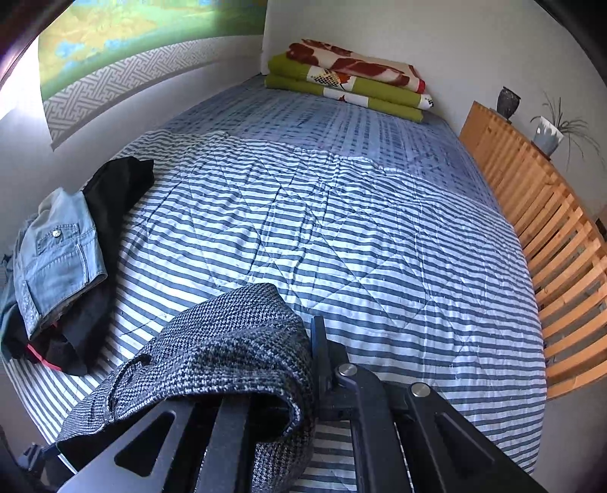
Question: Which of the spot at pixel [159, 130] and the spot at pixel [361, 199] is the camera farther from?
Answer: the spot at pixel [159, 130]

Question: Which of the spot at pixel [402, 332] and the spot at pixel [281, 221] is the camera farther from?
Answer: the spot at pixel [281, 221]

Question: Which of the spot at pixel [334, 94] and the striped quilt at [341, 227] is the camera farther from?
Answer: the spot at pixel [334, 94]

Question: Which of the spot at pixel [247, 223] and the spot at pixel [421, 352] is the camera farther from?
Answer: the spot at pixel [247, 223]

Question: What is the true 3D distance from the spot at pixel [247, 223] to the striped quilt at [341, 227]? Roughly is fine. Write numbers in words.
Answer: eighteen centimetres

